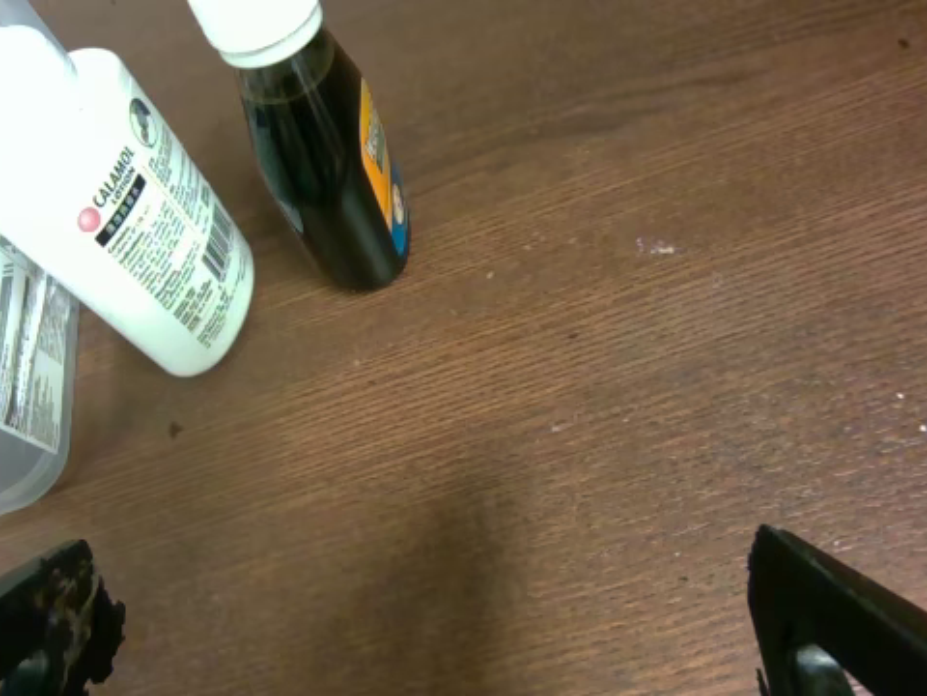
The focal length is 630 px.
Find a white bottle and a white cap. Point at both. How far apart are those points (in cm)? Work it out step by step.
White bottle: at (91, 190), depth ≈ 16.3 cm
White cap: at (259, 29), depth ≈ 14.6 cm
Gap in the image plane ≈ 5.8 cm
Depth gap = 16.3 − 14.6 = 1.7 cm
Distance = √(gap in the image plane² + depth gap²) = √(5.8² + 1.7²) = 6.0 cm
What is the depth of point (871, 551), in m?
0.15
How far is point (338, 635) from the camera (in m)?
0.18
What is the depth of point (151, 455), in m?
0.22
